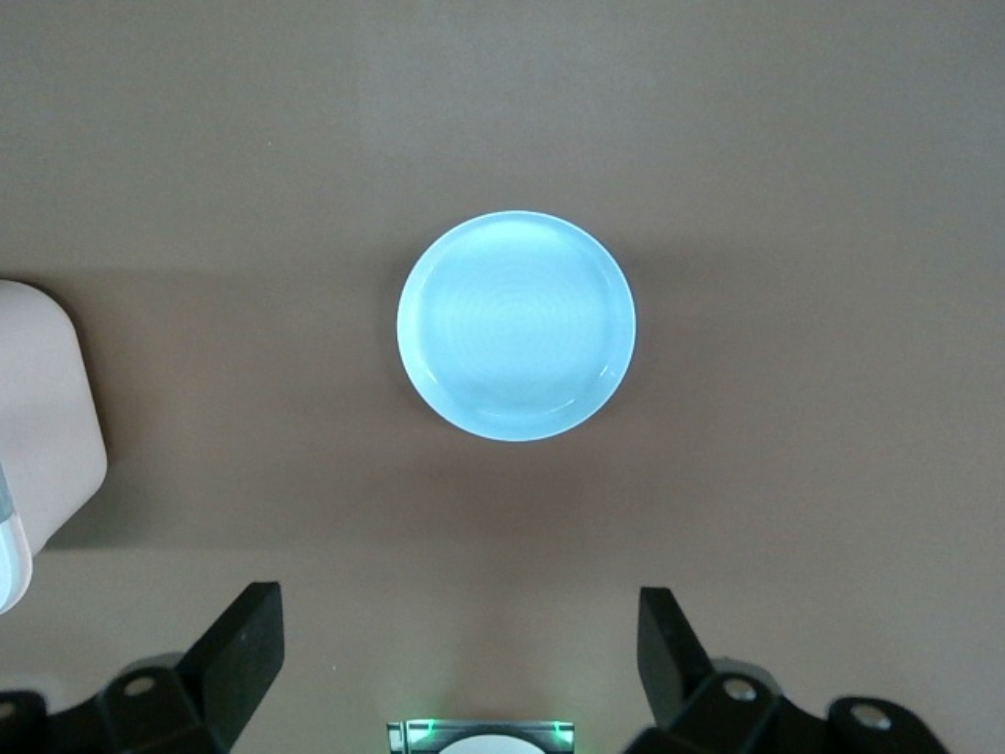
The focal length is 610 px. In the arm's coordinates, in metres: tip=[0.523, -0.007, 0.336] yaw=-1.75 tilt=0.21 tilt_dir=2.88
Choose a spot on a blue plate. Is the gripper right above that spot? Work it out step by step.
Blue plate: at (517, 327)
Going straight down, the gripper lands at: (495, 320)
Offset right in the image ≈ 0.018 m
Offset up in the image ≈ -0.007 m
Image right, in the arm's axes = (cos(yaw), sin(yaw)) = (cos(-1.75), sin(-1.75)) = (-0.178, -0.984)
Image up, in the arm's axes = (-sin(yaw), cos(yaw)) = (0.984, -0.178)
Move = offset right × image right + offset up × image up = 0.018 × (-0.178, -0.984) + (-0.007) × (0.984, -0.178) = (-0.010, -0.016) m
Goal = tip + move = (0.523, -0.007) + (-0.010, -0.016) = (0.513, -0.023) m
Length of the move = √((-0.010)² + (-0.016)²) = 0.019 m
Lined up (within 0.02 m)? 0.019 < 0.02, so yes
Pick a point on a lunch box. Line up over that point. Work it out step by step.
Lunch box: at (40, 424)
Going straight down, the gripper lands at: (495, 320)
Offset right in the image ≈ -0.320 m
Offset up in the image ≈ -0.055 m
Image right, in the arm's axes = (cos(yaw), sin(yaw)) = (cos(-1.75), sin(-1.75)) = (-0.178, -0.984)
Image up, in the arm's axes = (-sin(yaw), cos(yaw)) = (0.984, -0.178)
Move = offset right × image right + offset up × image up = -0.320 × (-0.178, -0.984) + (-0.055) × (0.984, -0.178) = (0.003, 0.325) m
Goal = tip + move = (0.523, -0.007) + (0.003, 0.325) = (0.526, 0.318) m
Length of the move = √(0.003² + 0.325²) = 0.325 m
Lined up before moving (within 0.02 m)? 0.325 ≥ 0.02, so no
